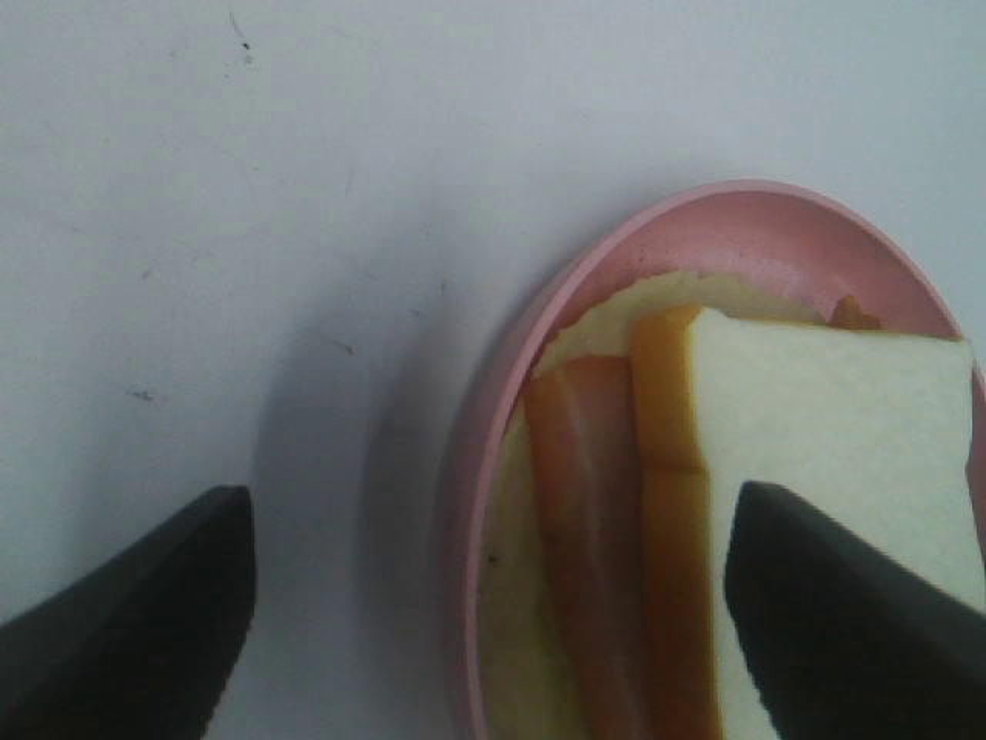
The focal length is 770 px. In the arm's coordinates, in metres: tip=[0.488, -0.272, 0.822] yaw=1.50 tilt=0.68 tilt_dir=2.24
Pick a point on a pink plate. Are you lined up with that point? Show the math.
Pink plate: at (786, 238)
Where the gripper would land if lowered vertically: (336, 493)
Error right in the image ~ 0.129 m
Error up in the image ~ 0.069 m
Image right, in the arm's axes = (cos(yaw), sin(yaw)) = (cos(1.50), sin(1.50)) = (0.071, 0.997)
Image up, in the arm's axes = (-sin(yaw), cos(yaw)) = (-0.997, 0.071)
Move = error right * image right + error up * image up = 0.129 * (0.071, 0.997) + 0.069 * (-0.997, 0.071) = (-0.060, 0.134) m
Target = tip + move = (0.488, -0.272) + (-0.060, 0.134) = (0.428, -0.138) m
Length of the move = sqrt((-0.060)**2 + 0.134**2) = 0.147 m
Lined up (within 0.02 m)? 0.147 >= 0.02, so no
